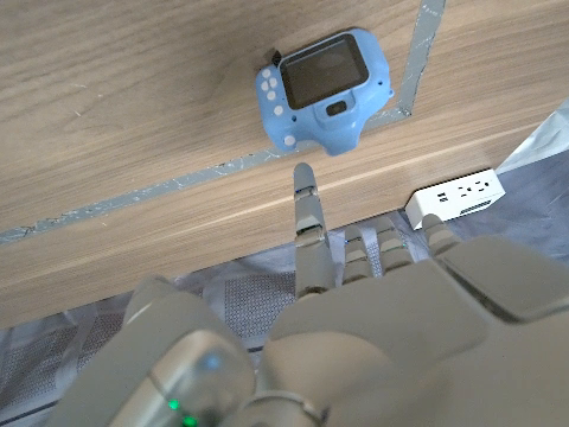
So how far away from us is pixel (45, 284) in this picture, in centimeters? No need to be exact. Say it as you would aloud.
forty-three centimetres
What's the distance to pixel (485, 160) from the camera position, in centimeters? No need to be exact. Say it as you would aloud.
thirty-eight centimetres
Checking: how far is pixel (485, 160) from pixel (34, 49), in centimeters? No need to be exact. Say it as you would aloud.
fifty centimetres
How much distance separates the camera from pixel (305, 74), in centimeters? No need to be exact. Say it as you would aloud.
sixteen centimetres
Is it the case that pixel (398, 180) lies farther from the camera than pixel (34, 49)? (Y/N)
Y
